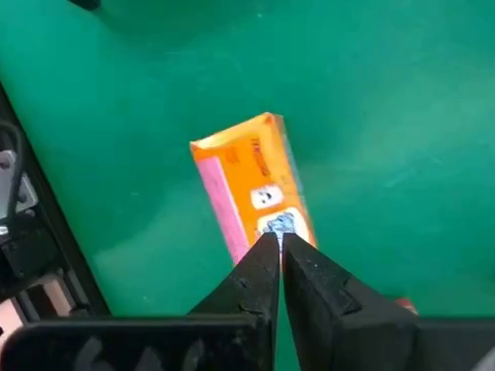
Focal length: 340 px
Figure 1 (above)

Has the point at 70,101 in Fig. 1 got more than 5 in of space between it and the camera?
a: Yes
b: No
a

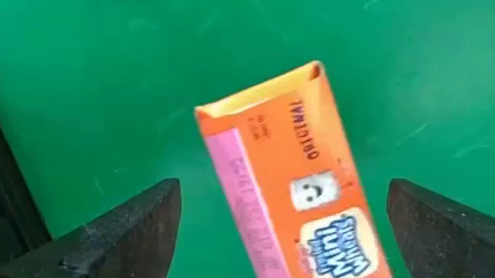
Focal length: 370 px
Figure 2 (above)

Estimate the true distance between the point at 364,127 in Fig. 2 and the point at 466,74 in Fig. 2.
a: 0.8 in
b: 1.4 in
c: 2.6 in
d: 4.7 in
c

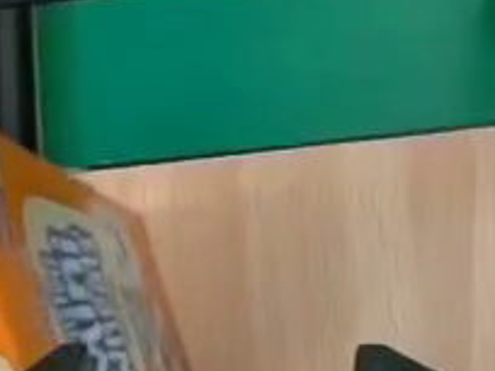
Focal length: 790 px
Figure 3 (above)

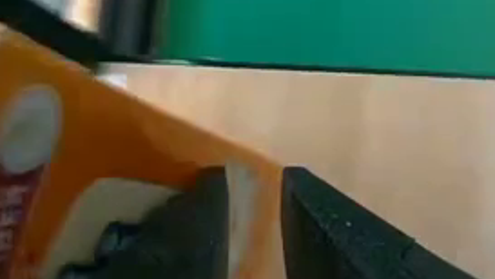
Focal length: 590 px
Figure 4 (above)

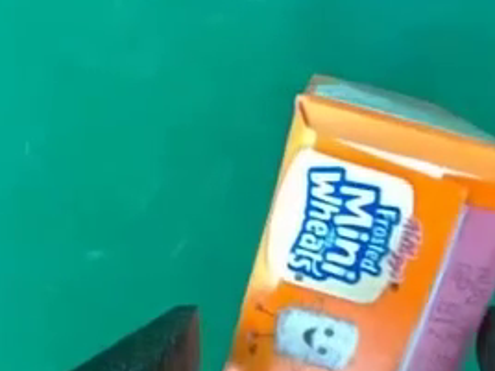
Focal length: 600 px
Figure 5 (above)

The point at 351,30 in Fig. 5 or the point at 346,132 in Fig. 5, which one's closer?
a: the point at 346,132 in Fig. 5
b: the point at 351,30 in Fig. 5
a

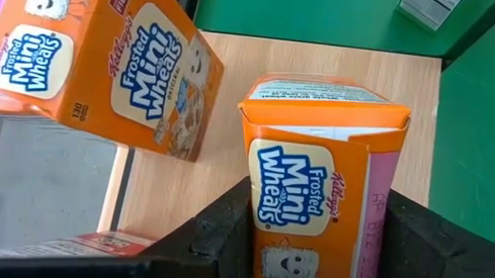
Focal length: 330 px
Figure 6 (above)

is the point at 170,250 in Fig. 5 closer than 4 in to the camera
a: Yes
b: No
b

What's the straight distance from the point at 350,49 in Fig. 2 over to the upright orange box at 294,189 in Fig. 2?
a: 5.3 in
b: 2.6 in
a

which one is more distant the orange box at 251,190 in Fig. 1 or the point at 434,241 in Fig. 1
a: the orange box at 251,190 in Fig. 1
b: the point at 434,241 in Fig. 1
b

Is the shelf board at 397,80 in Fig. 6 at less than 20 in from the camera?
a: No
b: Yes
b

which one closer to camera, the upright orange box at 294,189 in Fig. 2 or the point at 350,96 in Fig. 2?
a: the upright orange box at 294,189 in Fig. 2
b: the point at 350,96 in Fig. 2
a

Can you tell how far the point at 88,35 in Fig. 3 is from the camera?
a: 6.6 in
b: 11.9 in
b

